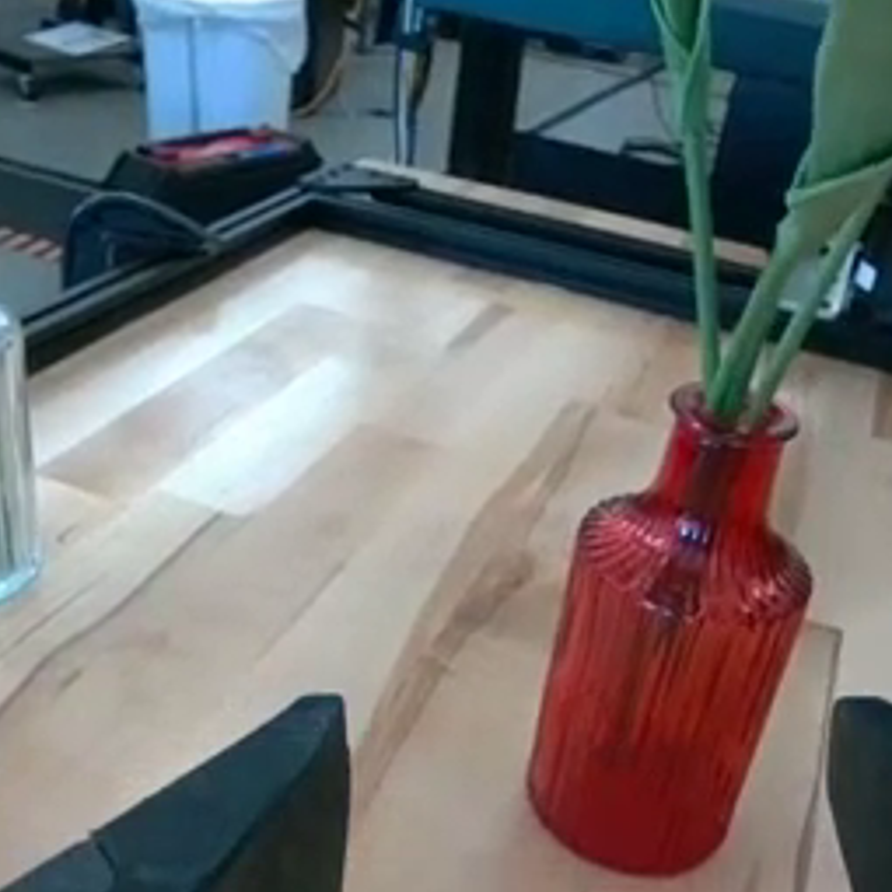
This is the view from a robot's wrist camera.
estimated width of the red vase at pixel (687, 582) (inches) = 2.2
